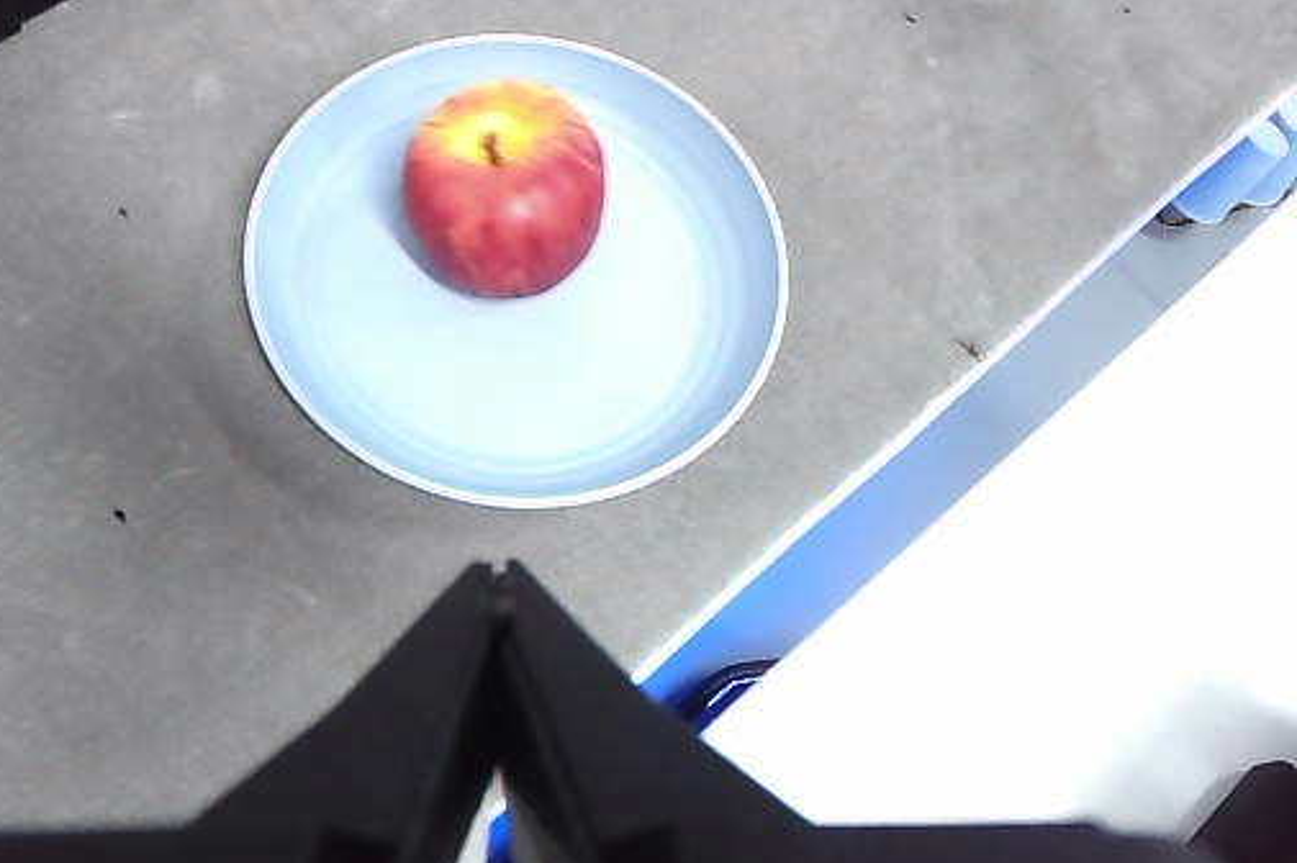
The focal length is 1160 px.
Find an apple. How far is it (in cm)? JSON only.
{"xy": [507, 183], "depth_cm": 41.1}
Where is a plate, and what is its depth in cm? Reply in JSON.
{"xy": [653, 350], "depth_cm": 43.4}
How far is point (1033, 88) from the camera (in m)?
0.504
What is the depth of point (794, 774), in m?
0.377
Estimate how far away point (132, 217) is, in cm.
44.8
